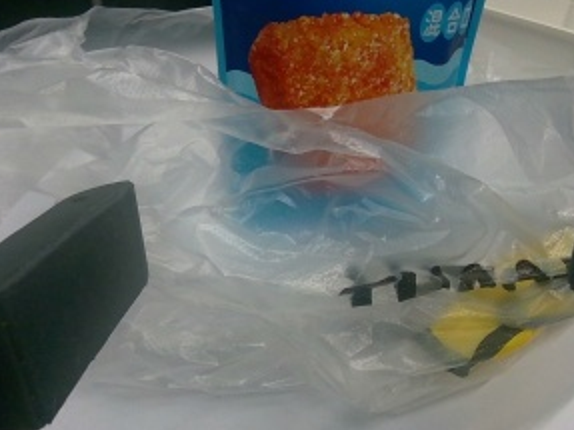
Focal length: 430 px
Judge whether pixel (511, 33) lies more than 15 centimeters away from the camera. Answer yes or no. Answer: Yes
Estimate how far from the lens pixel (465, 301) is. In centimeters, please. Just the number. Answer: 13.4
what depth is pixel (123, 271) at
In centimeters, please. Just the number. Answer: 8.4
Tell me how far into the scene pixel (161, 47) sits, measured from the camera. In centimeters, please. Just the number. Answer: 24.3
